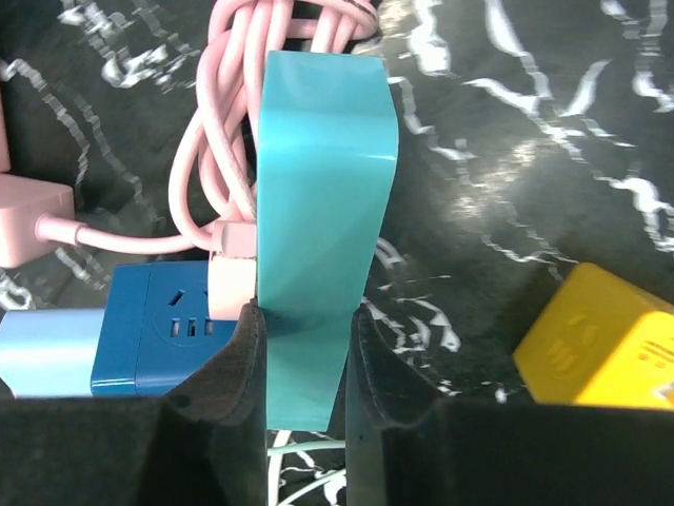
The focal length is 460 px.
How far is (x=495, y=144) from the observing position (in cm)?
19.8

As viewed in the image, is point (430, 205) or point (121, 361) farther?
point (430, 205)

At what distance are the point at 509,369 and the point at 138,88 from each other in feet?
0.740

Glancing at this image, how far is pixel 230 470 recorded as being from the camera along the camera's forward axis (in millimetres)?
62

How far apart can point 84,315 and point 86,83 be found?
0.361 feet

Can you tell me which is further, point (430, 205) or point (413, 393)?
point (430, 205)

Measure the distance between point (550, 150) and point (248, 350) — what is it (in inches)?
6.26

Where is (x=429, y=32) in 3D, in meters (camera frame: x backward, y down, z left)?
(-0.187, -0.090, -0.037)

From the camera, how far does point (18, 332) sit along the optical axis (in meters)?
0.173

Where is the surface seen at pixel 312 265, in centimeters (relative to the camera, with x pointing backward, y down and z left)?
(-12.0, 0.3, 0.7)

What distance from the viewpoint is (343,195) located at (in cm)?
10.3

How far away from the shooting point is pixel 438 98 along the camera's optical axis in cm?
19.5

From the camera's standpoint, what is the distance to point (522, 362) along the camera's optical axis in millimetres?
215

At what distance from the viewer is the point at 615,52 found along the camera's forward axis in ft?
0.596

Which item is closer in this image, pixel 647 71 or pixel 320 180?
pixel 320 180

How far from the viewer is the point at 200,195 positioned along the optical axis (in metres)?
0.221

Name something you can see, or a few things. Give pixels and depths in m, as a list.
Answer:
- yellow block (646, 364): 0.159 m
- pink plug (232, 279): 0.175 m

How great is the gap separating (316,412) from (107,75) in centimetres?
17.8
